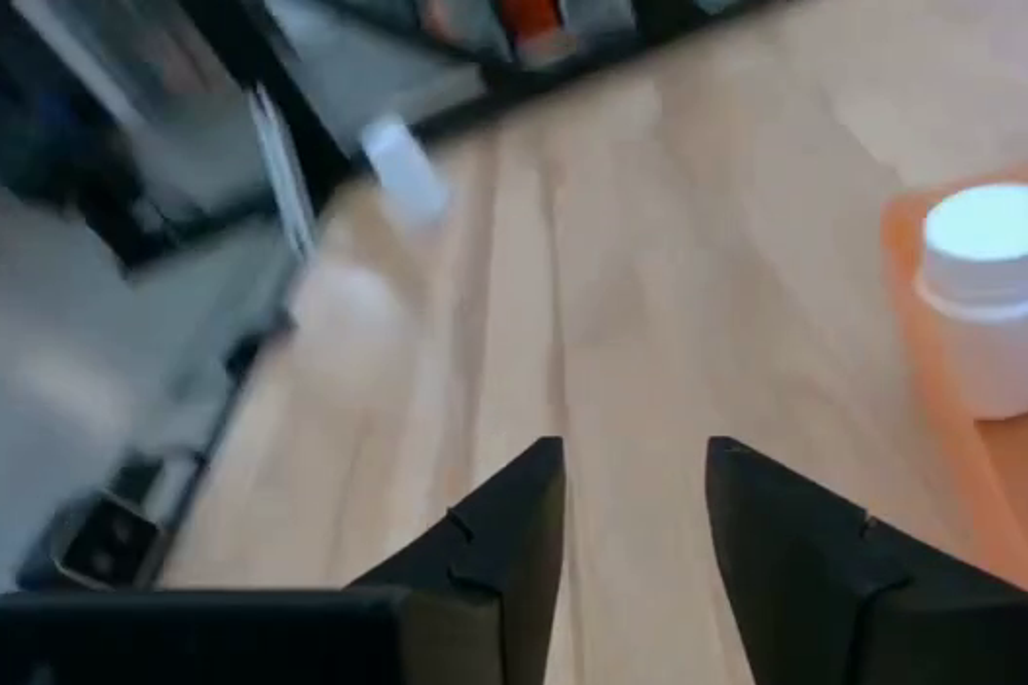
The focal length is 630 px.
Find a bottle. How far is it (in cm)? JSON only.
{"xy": [993, 271], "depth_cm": 16.8}
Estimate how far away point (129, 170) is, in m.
0.642
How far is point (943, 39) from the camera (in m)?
0.393
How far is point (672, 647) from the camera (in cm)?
20.1
